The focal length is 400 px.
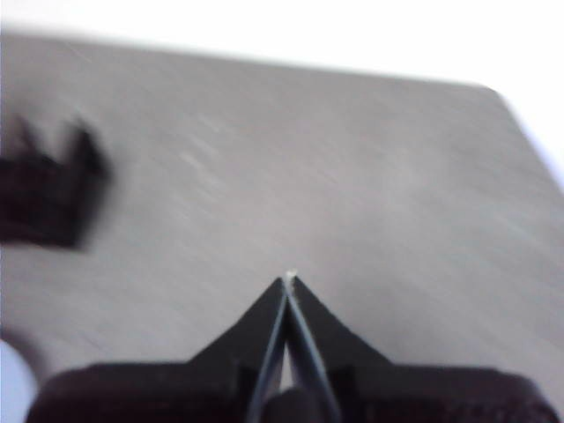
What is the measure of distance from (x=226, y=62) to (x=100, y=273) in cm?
45.3

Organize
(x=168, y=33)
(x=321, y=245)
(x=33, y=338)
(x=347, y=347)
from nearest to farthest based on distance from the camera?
(x=347, y=347)
(x=33, y=338)
(x=321, y=245)
(x=168, y=33)

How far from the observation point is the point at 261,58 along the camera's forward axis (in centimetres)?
72.2

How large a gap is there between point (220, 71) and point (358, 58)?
24.8 centimetres

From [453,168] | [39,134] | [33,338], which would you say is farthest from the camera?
[453,168]

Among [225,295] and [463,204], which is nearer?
[225,295]

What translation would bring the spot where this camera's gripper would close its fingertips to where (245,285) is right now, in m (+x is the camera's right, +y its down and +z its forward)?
(-0.048, 0.057, 0.300)

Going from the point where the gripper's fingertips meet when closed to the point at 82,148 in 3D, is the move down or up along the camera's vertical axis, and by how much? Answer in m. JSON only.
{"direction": "up", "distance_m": 0.094}

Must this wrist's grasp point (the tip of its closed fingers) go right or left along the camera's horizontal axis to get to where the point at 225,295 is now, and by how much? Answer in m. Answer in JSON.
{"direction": "left", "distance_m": 0.068}

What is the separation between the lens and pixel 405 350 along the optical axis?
0.413 meters

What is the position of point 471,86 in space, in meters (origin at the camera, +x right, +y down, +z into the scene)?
(0.360, -0.245, 0.791)

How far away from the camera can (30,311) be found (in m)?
0.383

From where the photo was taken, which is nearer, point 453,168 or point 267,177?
point 267,177

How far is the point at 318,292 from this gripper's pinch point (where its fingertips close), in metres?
0.317

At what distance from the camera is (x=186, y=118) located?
0.604 m

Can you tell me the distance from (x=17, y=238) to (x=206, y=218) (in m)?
0.198

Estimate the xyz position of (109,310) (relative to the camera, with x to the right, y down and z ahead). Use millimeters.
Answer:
(-177, 99, 395)

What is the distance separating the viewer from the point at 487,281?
48.5cm

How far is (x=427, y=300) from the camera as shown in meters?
0.456

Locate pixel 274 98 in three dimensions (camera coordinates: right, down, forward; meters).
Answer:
(-0.025, -0.189, 0.670)

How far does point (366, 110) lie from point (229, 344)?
0.649 m

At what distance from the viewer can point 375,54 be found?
0.714 meters

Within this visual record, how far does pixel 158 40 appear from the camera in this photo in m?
0.700

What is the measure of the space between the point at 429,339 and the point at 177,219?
31.5cm

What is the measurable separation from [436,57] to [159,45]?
1.621ft

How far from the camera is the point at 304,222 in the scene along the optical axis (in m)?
0.505

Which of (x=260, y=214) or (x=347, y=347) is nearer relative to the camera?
(x=347, y=347)
